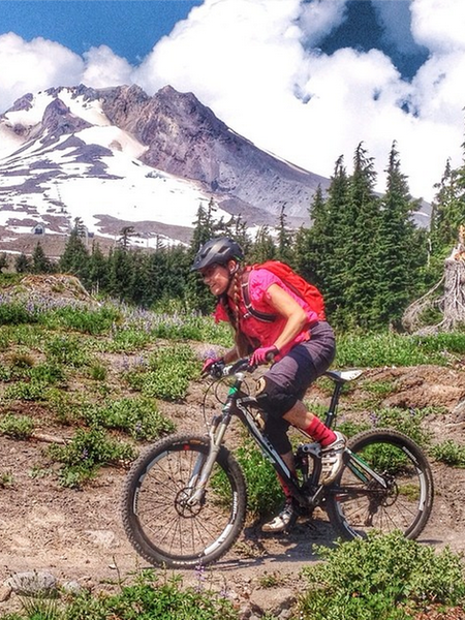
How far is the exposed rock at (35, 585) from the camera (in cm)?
466.8
